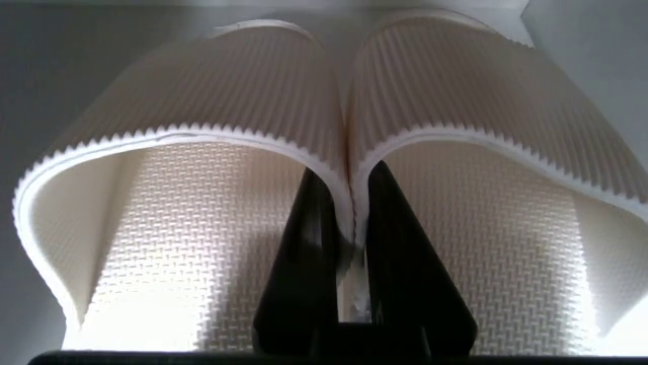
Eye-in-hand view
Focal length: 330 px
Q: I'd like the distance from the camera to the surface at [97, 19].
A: 22.7 cm
